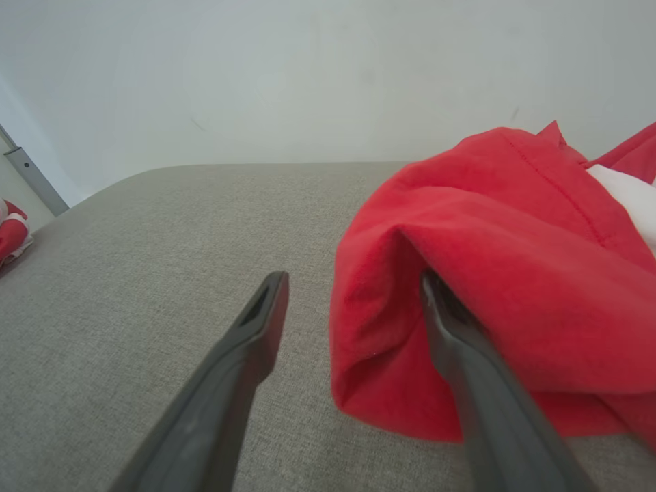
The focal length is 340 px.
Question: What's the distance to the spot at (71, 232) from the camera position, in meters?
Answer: Roughly 0.39 metres.

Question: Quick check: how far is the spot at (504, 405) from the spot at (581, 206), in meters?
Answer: Roughly 0.12 metres.

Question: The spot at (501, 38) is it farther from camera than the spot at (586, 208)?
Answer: Yep.

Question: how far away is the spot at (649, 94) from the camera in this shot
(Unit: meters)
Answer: Roughly 0.32 metres.

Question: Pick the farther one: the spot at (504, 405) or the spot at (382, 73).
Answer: The spot at (382, 73).

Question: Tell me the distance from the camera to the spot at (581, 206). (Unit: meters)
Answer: Roughly 0.14 metres.

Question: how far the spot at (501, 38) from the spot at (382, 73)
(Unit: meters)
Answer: Roughly 0.15 metres.

